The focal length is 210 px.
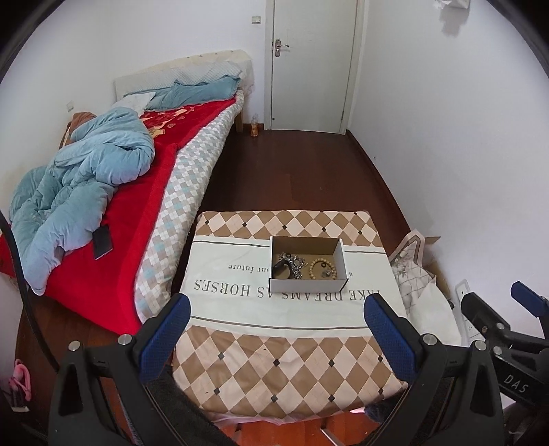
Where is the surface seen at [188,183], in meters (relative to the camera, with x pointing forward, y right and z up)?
(0.755, -0.342, 0.193)

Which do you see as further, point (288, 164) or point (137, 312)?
point (288, 164)

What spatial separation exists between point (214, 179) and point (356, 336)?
56.29 inches

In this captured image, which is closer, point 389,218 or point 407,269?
point 407,269

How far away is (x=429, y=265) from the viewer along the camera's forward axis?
34.36 inches

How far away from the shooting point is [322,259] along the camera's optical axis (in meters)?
0.556

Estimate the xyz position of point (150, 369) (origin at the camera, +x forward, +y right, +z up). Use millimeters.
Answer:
(61, -51, -55)

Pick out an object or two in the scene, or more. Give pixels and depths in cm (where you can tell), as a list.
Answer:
- bench (275, 343): 41.6 cm
- cardboard box (307, 285): 46.5 cm
- white walls (446, 120)

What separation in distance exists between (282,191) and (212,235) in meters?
0.930

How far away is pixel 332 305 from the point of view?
0.477m

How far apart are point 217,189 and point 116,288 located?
44.44 inches

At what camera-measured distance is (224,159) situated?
1716 mm

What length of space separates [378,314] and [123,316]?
2.011 feet

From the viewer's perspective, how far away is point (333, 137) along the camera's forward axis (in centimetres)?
214.5

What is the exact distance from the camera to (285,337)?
42.6 cm

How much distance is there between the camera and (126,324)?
0.456m

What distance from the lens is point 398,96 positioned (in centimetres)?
107.3

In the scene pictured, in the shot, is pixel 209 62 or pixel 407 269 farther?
pixel 209 62
